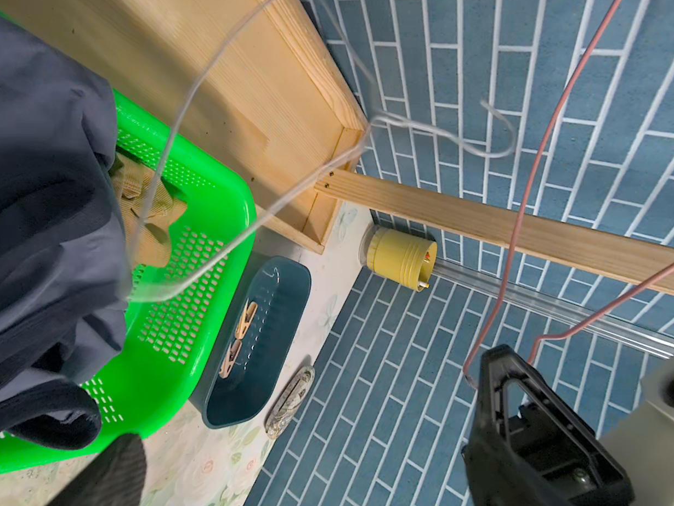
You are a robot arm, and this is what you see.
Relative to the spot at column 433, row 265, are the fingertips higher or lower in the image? lower
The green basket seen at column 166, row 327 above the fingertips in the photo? yes
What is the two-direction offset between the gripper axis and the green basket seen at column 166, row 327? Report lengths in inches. left 6in, down 7in
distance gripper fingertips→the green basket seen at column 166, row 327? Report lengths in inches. 14in
